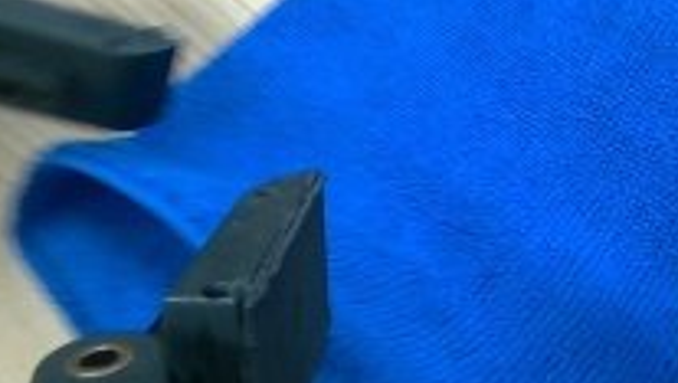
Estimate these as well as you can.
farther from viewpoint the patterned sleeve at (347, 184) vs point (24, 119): not in the image
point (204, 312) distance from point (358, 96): 106 millimeters
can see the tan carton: false
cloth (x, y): (532, 112)
